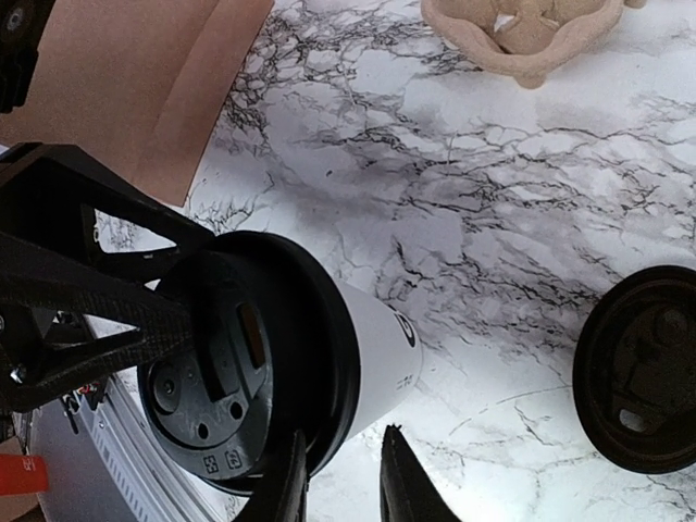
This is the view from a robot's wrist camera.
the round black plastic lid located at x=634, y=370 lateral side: right
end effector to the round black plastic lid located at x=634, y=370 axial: 32mm
